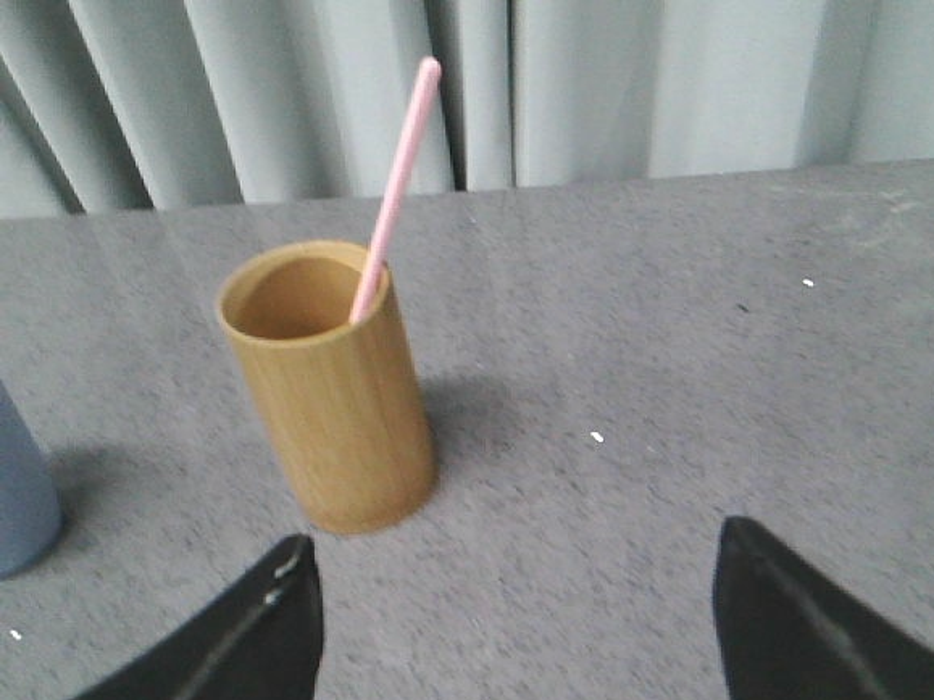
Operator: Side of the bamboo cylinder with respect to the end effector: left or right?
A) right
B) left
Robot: B) left
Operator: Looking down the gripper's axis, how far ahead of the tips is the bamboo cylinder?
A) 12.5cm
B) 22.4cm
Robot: B) 22.4cm
